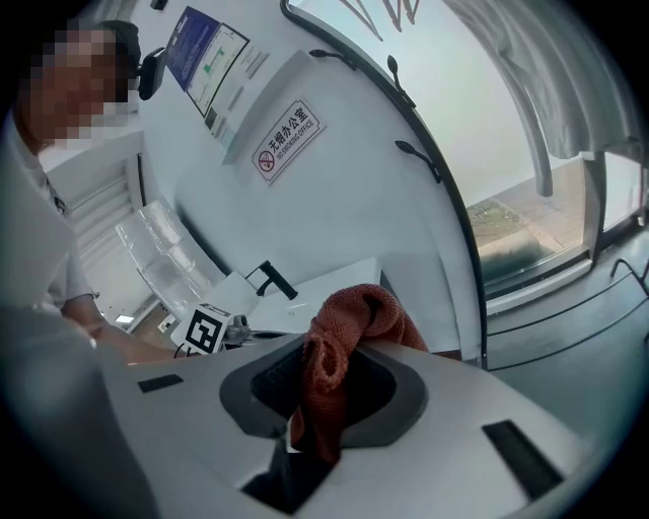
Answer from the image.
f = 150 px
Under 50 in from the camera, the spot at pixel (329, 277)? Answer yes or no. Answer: yes
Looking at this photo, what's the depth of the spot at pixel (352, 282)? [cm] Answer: 41.3 cm
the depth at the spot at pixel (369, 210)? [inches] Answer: 15.2 in
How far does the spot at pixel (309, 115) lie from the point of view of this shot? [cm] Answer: 30.2 cm
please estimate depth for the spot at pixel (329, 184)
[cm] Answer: 39.3 cm
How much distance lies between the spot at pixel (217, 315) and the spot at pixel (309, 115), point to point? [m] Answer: 0.471 m
